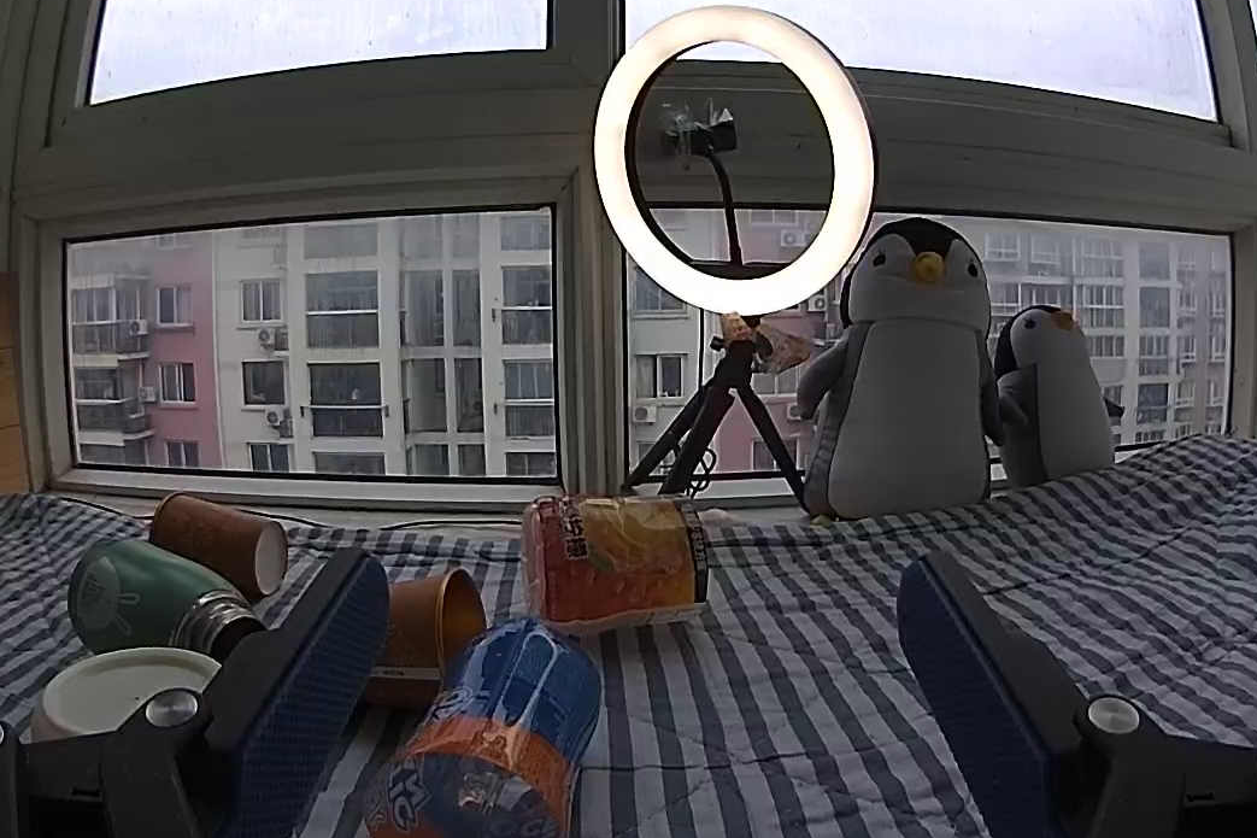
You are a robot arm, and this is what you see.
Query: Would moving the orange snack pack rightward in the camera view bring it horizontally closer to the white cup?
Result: No.
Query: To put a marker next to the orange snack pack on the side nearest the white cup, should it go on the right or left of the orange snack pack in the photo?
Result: Left.
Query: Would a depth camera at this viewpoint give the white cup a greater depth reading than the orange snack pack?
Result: No.
